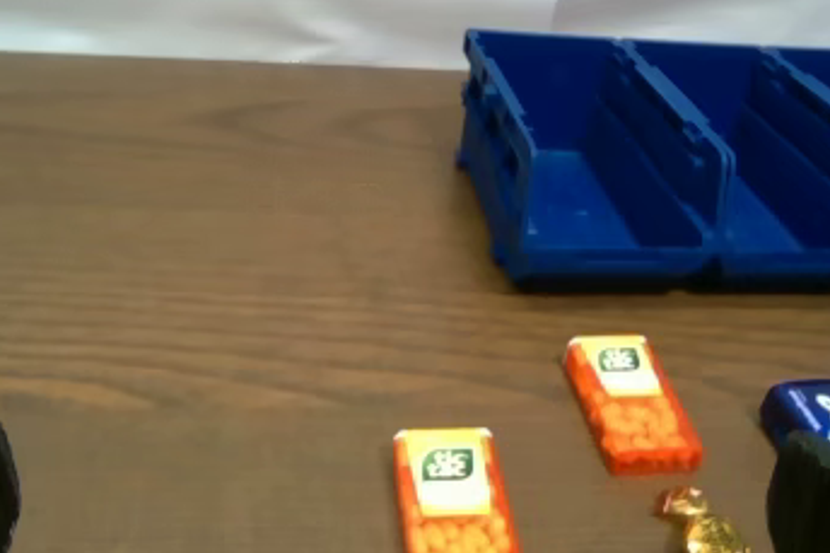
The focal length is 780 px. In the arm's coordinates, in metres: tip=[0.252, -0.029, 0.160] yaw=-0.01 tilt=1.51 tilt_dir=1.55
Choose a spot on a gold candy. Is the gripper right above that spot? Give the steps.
Gold candy: pixel (717, 551)
Where the gripper would land: below the picture
Error right in the picture: about 0.125 m
Error up in the picture: about 0.108 m
Picture right, in the arm's axes = (cos(yaw), sin(yaw)) = (cos(-0.01), sin(-0.01)) = (1.000, -0.010)
Picture up, in the arm's axes = (-sin(yaw), cos(yaw)) = (0.010, 1.000)
Move = error right * picture right + error up * picture up = 0.125 * (1.000, -0.010) + 0.108 * (0.010, 1.000) = (0.126, 0.107) m
Target = tip + move = (0.252, -0.029) + (0.126, 0.107) = (0.378, 0.078) m
Length of the move = sqrt(0.126^2 + 0.107^2) = 0.165 m
Lined up (within 0.02 m)? 0.165 >= 0.02, so no
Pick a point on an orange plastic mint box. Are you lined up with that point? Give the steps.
Orange plastic mint box: pixel (459, 534)
Where the gripper would land: below the picture
Error right in the picture: about 0.037 m
Error up in the picture: about 0.105 m
Picture right, in the arm's axes = (cos(yaw), sin(yaw)) = (cos(-0.01), sin(-0.01)) = (1.000, -0.010)
Picture up, in the arm's axes = (-sin(yaw), cos(yaw)) = (0.010, 1.000)
Move = error right * picture right + error up * picture up = 0.037 * (1.000, -0.010) + 0.105 * (0.010, 1.000) = (0.038, 0.105) m
Target = tip + move = (0.252, -0.029) + (0.038, 0.105) = (0.290, 0.076) m
Length of the move = sqrt(0.038^2 + 0.105^2) = 0.112 m
Lined up (within 0.02 m)? 0.112 >= 0.02, so no
